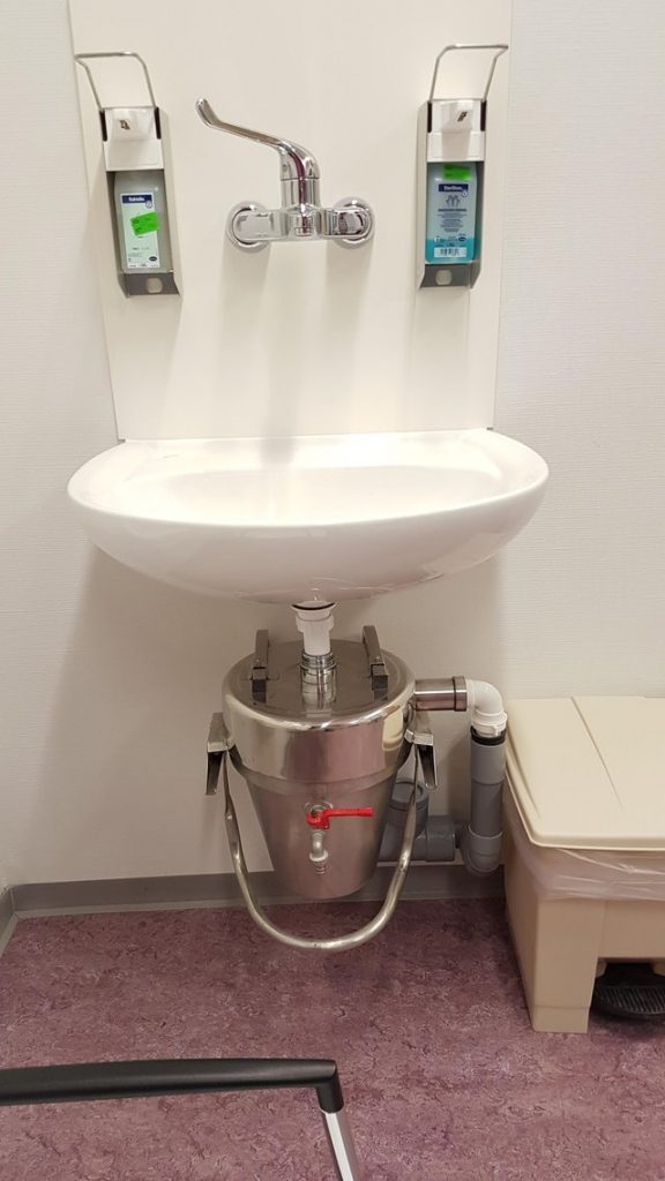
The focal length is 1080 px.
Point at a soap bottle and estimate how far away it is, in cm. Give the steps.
Location: (142, 222)
Endpoints: (137, 170), (147, 271)
Size in pixels = √((147 - 137)² + (271 - 170)²) = 101 px
True size ≈ 12.6 cm
Depth = focal length × true size / size in pixels = 1080 × 12.6 / 101 = 134.7 cm
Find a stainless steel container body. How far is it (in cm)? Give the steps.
Location: (320, 761)
Endpoints: (298, 644), (324, 896)
Size in pixels = √((324 - 298)² + (896 - 644)²) = 253 px
True size ≈ 32.4 cm
Depth = focal length × true size / size in pixels = 1080 × 32.4 / 253 = 138.3 cm
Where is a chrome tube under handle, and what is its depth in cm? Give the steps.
Location: (337, 939)
Endpoints: (233, 866), (398, 896)
Size in pixels = √((398 - 233)² + (896 - 866)²) = 168 px
True size ≈ 22.0 cm
Depth = focal length × true size / size in pixels = 1080 × 22.0 / 168 = 141.4 cm
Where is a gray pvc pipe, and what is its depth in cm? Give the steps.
Location: (484, 807)
Endpoints: (480, 873), (488, 745)
Size in pixels = √((488 - 480)² + (873 - 745)²) = 128 px
True size ≈ 18.2 cm
Depth = focal length × true size / size in pixels = 1080 × 18.2 / 128 = 153.6 cm
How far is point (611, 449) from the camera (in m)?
1.501
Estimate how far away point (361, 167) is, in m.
1.355
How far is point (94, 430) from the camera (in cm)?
146.8
